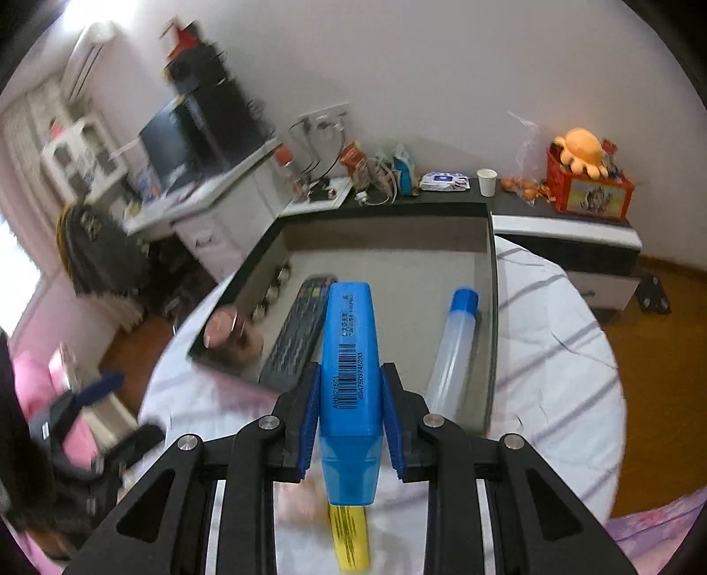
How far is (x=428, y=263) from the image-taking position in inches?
11.66

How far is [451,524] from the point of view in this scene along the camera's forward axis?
1.57 inches

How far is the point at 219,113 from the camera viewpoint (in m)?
0.774

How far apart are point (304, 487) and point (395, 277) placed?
8.91 inches

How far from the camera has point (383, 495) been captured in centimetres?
16.4

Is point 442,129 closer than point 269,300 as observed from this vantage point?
No

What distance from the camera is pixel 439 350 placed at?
20.9 centimetres

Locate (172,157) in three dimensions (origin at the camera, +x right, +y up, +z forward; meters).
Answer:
(-0.958, 0.789, 1.095)

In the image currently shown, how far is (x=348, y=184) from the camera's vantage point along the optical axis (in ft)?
3.602

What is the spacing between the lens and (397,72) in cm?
70.6

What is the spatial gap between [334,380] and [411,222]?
243mm

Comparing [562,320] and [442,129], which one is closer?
[562,320]

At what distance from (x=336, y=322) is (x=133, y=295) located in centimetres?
143.2

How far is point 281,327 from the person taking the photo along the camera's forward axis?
30.1 cm

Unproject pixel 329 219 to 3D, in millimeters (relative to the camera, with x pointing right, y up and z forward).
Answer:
(-25, 108, 340)

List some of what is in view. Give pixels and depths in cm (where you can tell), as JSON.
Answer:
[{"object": "yellow highlighter", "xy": [349, 542]}, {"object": "blue highlighter", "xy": [349, 376], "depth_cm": 10.8}]

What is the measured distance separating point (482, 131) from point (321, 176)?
729mm

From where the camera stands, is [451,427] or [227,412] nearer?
[451,427]
